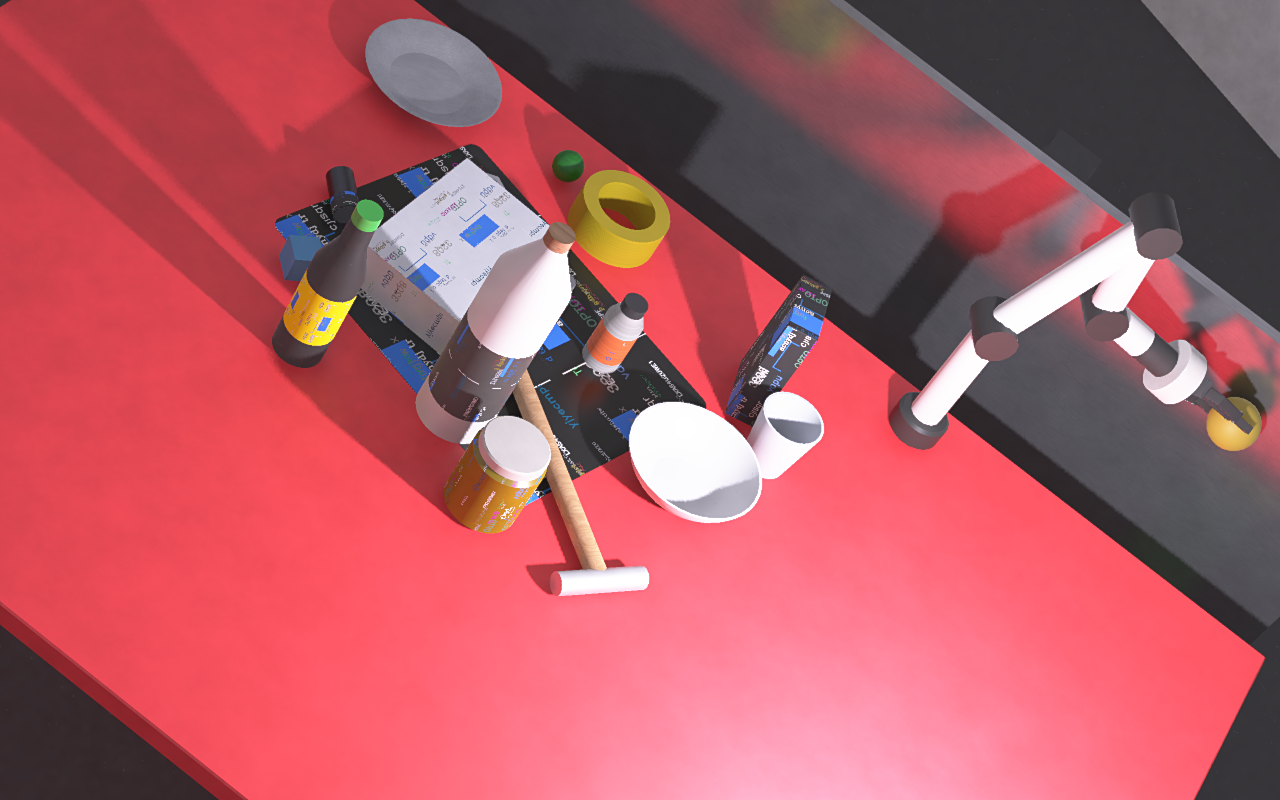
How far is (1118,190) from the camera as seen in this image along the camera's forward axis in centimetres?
529.9

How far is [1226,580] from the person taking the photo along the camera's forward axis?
3.565 metres

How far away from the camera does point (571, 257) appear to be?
3.302 metres

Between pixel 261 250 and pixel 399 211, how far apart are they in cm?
16.5

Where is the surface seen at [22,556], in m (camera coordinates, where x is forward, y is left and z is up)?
(2.701, 0.607, -0.154)

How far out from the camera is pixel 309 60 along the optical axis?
332.2 cm

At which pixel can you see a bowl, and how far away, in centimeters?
[694, 463], 316.9 centimeters

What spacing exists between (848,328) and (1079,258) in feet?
1.777

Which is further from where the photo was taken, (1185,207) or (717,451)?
(1185,207)

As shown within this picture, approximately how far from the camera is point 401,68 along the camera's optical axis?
337.7 centimetres

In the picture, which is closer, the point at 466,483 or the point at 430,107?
the point at 466,483

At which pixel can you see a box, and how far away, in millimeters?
[445,250], 3129 millimeters

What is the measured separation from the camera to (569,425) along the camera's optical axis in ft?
10.261

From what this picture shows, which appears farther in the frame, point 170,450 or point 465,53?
point 465,53

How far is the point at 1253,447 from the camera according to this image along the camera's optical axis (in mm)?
3437

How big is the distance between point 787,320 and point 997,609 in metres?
0.431

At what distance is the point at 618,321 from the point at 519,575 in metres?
0.354

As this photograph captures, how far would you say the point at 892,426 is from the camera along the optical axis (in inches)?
131.88

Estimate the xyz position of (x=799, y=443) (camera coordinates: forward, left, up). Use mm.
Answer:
(3150, -183, -50)
